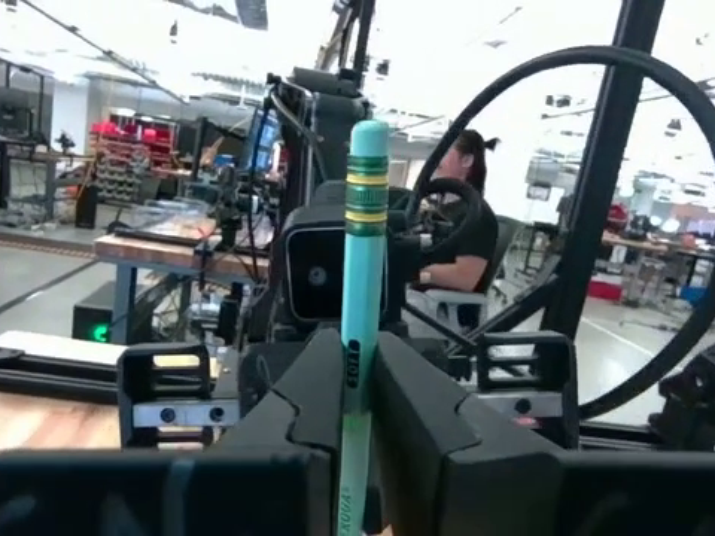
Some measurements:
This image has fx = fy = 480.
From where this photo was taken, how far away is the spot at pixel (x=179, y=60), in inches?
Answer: 172.0
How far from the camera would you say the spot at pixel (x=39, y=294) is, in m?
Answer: 3.204
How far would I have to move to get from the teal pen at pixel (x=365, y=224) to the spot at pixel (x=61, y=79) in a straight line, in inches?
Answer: 212.4
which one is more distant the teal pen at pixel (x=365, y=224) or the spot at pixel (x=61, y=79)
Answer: spot at pixel (x=61, y=79)
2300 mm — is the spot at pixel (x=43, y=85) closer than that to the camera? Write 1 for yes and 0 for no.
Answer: 0
